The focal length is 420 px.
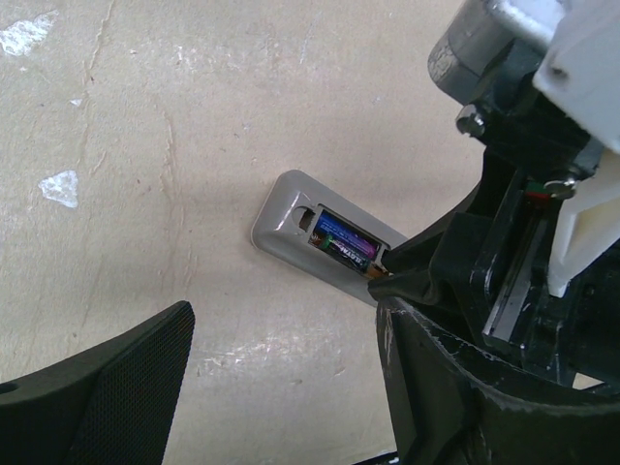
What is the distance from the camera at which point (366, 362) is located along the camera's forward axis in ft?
0.89

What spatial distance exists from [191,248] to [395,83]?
0.560 ft

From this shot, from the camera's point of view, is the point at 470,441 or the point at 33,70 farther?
the point at 33,70

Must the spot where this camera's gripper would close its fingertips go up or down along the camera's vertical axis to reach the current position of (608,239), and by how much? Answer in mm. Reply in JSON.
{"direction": "up", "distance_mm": 24}

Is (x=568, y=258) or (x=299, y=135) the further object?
(x=299, y=135)

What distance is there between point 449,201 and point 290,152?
128 mm

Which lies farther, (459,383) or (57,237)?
(57,237)

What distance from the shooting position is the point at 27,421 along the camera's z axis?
0.06 m

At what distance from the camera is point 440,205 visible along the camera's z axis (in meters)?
0.30

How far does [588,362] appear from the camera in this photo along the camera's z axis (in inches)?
4.91

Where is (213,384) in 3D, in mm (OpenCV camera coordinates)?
(-53, 84, 229)

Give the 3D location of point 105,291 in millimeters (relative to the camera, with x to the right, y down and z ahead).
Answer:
(-101, 29, 205)

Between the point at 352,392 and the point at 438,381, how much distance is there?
0.19 m

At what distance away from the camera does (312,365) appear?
256 mm

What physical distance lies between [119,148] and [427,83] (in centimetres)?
20.4

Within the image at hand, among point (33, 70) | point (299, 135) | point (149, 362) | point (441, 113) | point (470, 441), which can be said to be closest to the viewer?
point (470, 441)

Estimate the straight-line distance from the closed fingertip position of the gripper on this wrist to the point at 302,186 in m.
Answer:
0.09

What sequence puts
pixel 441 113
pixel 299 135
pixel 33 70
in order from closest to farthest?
pixel 33 70, pixel 299 135, pixel 441 113

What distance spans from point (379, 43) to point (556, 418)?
26.5 centimetres

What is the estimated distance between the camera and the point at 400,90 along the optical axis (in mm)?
279

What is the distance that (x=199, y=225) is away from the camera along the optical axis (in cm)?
22.4

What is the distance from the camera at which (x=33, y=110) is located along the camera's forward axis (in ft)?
0.62

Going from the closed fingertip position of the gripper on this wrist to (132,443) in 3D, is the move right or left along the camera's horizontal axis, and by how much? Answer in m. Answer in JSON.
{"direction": "left", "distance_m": 0.035}

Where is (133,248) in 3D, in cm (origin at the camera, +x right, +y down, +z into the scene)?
(-8.9, 0.8, 21.0)

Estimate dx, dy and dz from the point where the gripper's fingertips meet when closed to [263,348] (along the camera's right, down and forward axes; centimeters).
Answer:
(-2.0, 4.2, 9.4)

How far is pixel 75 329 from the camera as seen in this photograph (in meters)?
0.20

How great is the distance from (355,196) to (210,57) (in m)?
0.12
